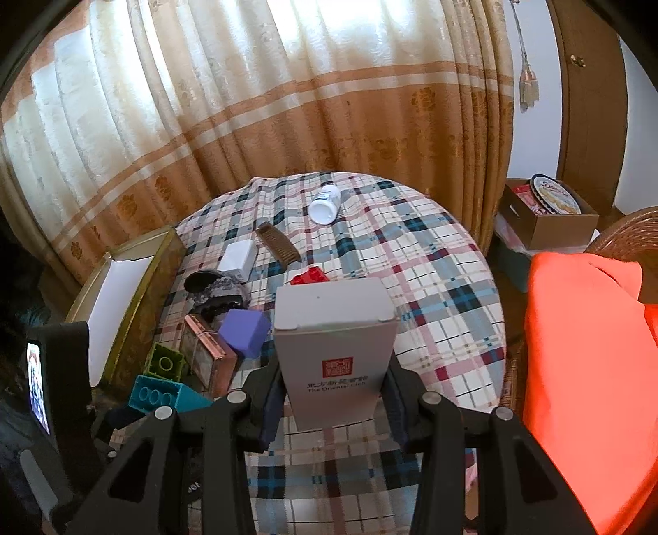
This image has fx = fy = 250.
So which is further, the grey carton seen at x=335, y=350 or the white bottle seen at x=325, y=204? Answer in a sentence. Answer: From the camera's viewpoint, the farther of the grey carton seen at x=335, y=350 and the white bottle seen at x=325, y=204 is the white bottle.
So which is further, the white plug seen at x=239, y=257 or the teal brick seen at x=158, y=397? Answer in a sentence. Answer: From the camera's viewpoint, the farther of the white plug seen at x=239, y=257 and the teal brick seen at x=158, y=397 is the white plug.
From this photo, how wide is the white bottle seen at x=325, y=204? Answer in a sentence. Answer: To fit around the white bottle seen at x=325, y=204, the fingers should spread 1.4in.
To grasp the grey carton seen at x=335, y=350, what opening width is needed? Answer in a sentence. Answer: The grey carton seen at x=335, y=350 is roughly 1.6in across.
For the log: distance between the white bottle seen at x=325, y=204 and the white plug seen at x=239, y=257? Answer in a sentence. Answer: The vector from the white bottle seen at x=325, y=204 to the white plug seen at x=239, y=257 has a length of 4.7in.
